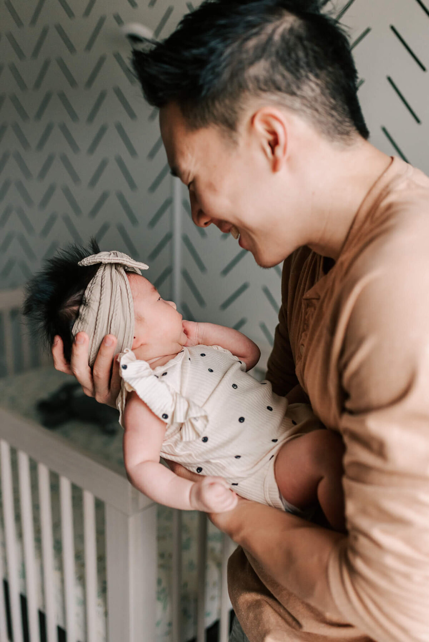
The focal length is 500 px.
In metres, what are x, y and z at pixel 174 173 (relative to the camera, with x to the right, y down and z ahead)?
(-0.05, -0.18, 0.62)

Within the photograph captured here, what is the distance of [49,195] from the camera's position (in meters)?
2.43

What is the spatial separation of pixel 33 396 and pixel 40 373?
0.22 meters

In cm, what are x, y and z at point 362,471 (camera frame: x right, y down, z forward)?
(14, 14, 48)

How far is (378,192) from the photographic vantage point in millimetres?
561

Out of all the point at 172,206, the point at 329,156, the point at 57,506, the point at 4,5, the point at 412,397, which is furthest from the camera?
the point at 4,5

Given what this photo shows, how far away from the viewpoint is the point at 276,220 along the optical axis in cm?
58

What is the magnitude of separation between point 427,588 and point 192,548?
1.02 meters

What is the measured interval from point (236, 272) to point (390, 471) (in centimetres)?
142

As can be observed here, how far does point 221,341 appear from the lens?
96 cm

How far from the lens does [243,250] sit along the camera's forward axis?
177 centimetres

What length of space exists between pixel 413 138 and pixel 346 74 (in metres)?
0.84

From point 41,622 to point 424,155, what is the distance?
5.50 feet

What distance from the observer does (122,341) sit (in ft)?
2.67

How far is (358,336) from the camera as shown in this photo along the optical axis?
0.47 meters

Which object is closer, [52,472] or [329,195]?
[329,195]

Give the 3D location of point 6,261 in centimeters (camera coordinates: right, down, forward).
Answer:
(-111, -32, 269)

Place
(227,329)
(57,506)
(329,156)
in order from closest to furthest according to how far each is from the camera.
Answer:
(329,156)
(227,329)
(57,506)

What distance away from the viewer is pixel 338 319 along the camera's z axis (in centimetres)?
52

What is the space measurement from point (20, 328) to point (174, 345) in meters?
1.95

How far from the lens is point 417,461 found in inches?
17.7

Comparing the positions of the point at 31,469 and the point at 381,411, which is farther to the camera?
the point at 31,469

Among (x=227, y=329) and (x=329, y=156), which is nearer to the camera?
(x=329, y=156)
